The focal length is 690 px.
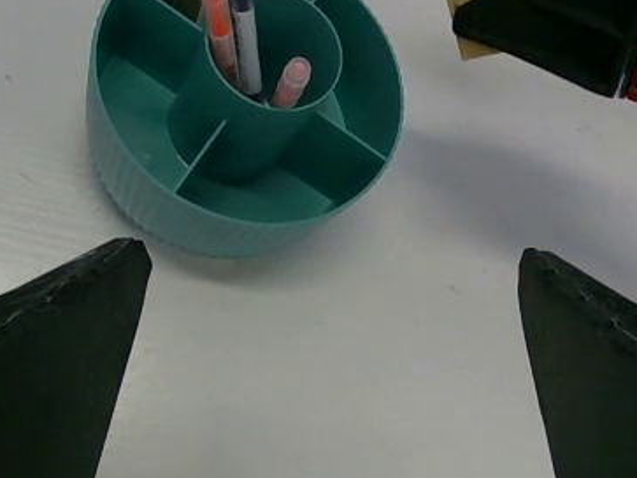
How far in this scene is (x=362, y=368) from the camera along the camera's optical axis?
399mm

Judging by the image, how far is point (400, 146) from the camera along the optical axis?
44.6 centimetres

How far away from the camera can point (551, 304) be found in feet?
0.404

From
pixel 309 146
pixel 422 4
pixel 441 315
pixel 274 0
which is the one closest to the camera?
pixel 274 0

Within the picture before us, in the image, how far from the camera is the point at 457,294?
0.432 m

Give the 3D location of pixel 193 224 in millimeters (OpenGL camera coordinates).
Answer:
(-55, 7, -309)

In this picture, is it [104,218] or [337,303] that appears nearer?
[104,218]

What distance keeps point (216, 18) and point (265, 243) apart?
4.33 inches

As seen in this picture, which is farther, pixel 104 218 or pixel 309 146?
pixel 104 218

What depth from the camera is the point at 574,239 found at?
0.476m

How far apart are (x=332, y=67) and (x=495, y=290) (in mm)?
205

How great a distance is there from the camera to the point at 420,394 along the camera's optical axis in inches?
16.03

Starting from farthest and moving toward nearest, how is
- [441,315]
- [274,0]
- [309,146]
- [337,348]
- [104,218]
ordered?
[441,315], [337,348], [104,218], [309,146], [274,0]

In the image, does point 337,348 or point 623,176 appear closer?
point 337,348

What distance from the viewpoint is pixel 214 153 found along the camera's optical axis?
32.9 centimetres

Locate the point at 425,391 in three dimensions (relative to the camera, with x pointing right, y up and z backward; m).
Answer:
(0.063, -0.089, -0.409)

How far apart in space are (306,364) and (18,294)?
0.284m

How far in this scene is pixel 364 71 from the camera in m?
0.366

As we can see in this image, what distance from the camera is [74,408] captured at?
119 millimetres

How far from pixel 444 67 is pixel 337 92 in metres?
0.125

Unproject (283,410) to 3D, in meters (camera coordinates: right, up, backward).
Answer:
(-0.018, -0.091, -0.378)

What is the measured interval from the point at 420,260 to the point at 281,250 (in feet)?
0.294

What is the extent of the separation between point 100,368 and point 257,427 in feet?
0.823
